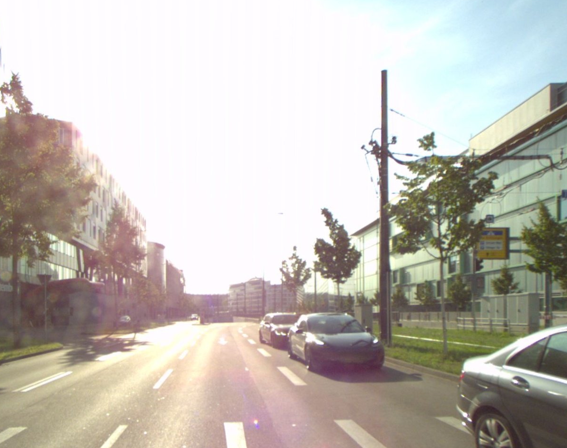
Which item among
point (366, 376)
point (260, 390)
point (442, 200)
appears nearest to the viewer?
point (260, 390)

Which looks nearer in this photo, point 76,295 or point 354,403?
point 354,403

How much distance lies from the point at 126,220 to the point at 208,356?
27481 mm

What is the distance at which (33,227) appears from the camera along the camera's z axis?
18.8 m

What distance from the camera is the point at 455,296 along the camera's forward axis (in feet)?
203

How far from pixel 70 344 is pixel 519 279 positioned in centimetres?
5582

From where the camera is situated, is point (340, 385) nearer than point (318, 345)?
Yes

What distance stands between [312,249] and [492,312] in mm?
12766

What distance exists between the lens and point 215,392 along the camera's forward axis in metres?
8.31

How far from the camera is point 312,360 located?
1034cm

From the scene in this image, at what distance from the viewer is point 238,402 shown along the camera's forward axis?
748cm

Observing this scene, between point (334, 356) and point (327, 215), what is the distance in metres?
13.2

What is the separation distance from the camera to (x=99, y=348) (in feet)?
63.4

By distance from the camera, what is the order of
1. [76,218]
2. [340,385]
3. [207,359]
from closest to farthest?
1. [340,385]
2. [207,359]
3. [76,218]

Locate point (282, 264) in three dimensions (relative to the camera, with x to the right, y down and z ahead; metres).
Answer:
(-0.27, 3.26, 34.18)

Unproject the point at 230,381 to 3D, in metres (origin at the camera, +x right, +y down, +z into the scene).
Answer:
(-1.29, 3.76, 9.86)

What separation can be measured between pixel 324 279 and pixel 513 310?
456 inches

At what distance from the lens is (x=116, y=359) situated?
1440cm

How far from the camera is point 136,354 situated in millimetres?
16364

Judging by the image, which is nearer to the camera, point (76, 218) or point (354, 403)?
point (354, 403)

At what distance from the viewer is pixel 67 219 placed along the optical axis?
1795cm

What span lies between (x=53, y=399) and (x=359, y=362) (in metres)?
6.89

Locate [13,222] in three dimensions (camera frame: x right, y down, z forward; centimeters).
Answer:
(-1120, -20, 1673)
